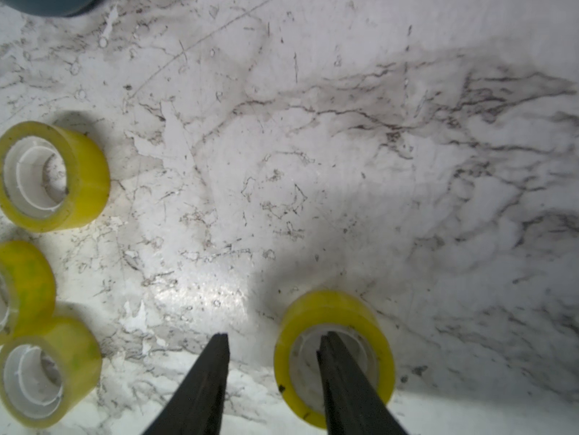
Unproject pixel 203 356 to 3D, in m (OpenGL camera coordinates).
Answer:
(-0.029, -0.043, -0.080)

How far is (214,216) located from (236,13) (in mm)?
88

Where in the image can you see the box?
(48, 5)

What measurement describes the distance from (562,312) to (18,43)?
0.939 ft

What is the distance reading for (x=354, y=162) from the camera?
0.362 feet

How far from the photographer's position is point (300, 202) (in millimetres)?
114

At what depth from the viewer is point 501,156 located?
0.345 feet

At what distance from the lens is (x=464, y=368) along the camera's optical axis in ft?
0.37

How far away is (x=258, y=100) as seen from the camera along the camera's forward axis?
0.11 metres

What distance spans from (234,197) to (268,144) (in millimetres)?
28

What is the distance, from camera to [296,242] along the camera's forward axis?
115 mm

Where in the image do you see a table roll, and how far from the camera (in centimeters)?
(334,305), 9.6 centimeters

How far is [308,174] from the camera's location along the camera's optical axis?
112mm

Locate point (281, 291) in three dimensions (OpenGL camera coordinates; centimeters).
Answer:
(-0.4, -3.3, -11.7)

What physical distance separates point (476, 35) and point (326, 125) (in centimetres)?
6.7

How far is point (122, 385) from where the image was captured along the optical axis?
0.13 metres
